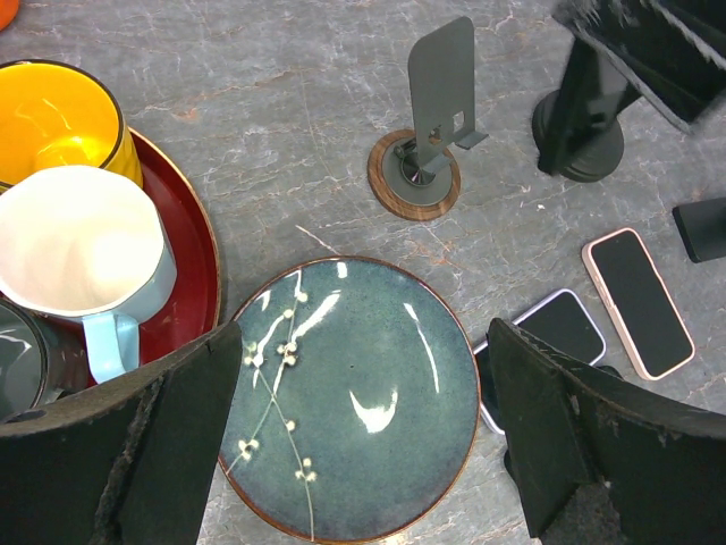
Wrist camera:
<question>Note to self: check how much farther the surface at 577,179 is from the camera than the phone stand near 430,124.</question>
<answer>141 millimeters.</answer>
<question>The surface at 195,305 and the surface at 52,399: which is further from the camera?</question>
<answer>The surface at 195,305.</answer>
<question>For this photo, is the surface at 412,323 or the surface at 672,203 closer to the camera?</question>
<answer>The surface at 412,323.</answer>
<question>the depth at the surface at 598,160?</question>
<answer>479 millimeters.</answer>
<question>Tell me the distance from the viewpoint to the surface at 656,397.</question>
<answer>84 millimeters.</answer>
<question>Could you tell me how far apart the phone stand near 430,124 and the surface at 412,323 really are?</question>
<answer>160 millimeters.</answer>
